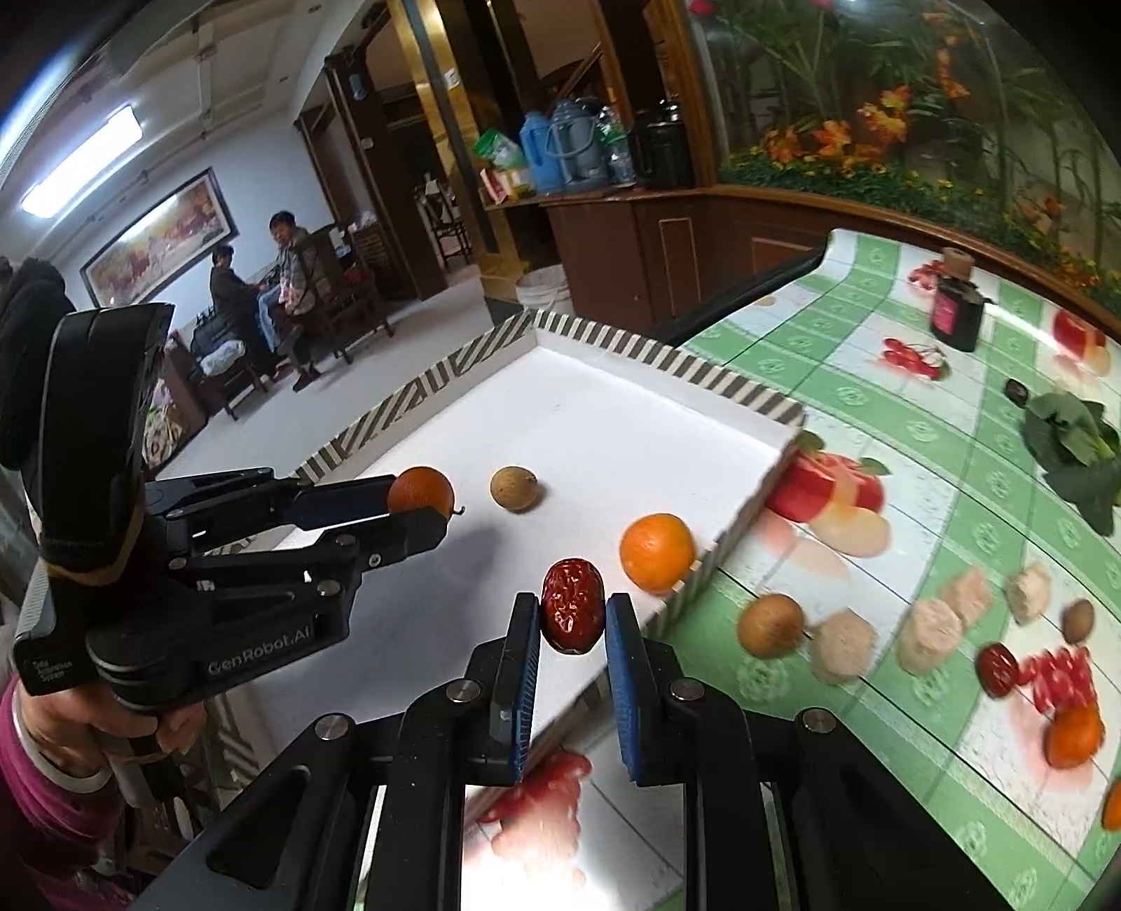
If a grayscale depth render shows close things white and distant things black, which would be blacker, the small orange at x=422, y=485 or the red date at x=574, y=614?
the small orange
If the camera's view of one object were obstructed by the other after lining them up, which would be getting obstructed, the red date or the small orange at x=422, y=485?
the small orange
